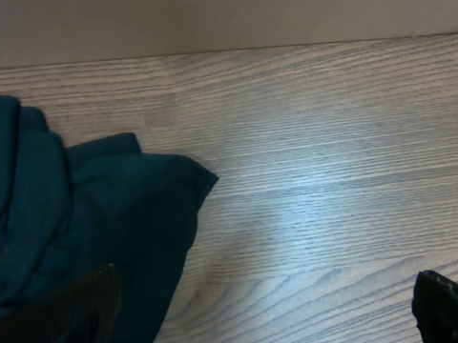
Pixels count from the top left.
State the lateral offset of the black garment @ (77, 208) with respect to the gripper tips. Report lengths in cm.
=> With respect to the gripper tips, the lateral displacement of the black garment @ (77, 208) is 18.4 centimeters left.
I need the approach-axis distance from the fingertips to the black garment @ (77, 208). Report lengths in cm.
=> To be level with the black garment @ (77, 208), the gripper must still advance 18.2 centimeters.
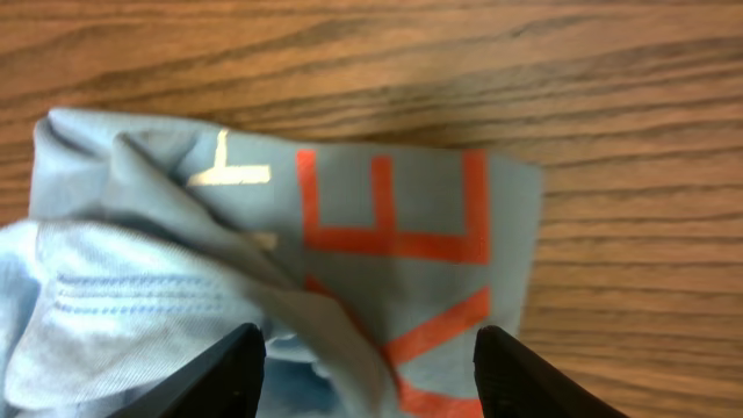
State the lateral offset of the grey garment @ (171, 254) with respect to the gripper tips. Report lengths in cm.
=> With respect to the gripper tips, the lateral displacement of the grey garment is 5.9 centimeters left.
I need the approach-axis distance from the fingertips to the grey garment. Report lengths in cm.
=> To be level with the grey garment, the gripper must still advance 2.5 centimeters.
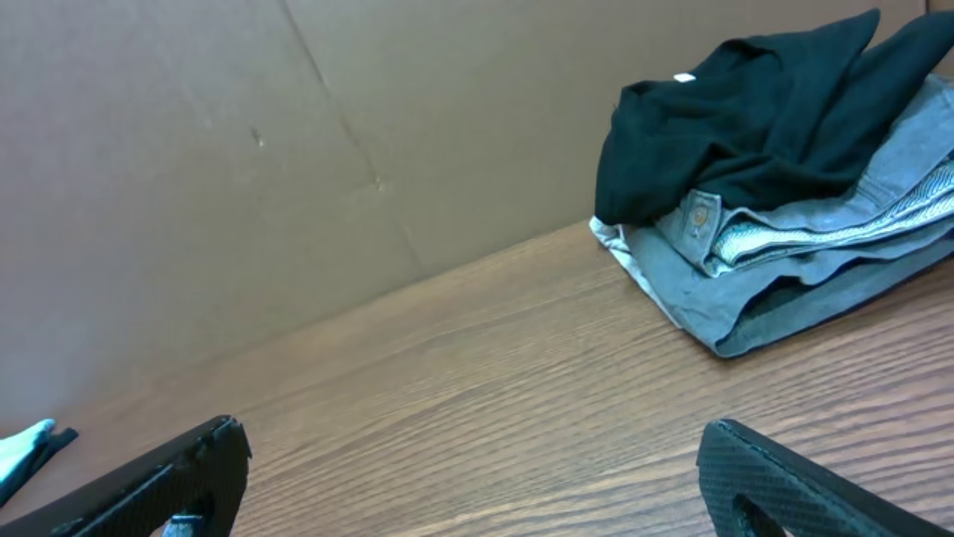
State the lateral offset of the grey garment @ (899, 199) with respect to the gripper tips. Report lengths in cm.
=> With respect to the gripper tips, the lateral displacement of the grey garment @ (899, 199) is 27.1 centimeters right.
I need the approach-axis distance from the fingertips to the grey garment @ (899, 199). Report lengths in cm.
=> To be level with the grey garment @ (899, 199), the gripper must still advance 22.6 centimeters.
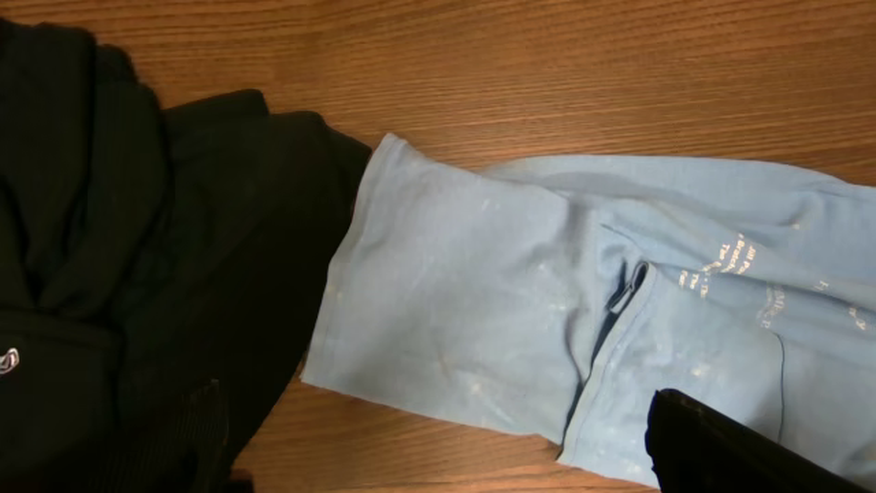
State the lateral offset of the grey garment @ (557, 285) with respect to the gripper tips. Report lengths in cm.
=> With respect to the gripper tips, the lateral displacement of the grey garment @ (557, 285) is 8.8 centimeters right.
I need the approach-axis distance from the fingertips to the black garment @ (178, 207). Report lengths in cm.
=> To be level with the black garment @ (178, 207), the gripper must still advance 21.2 centimeters.
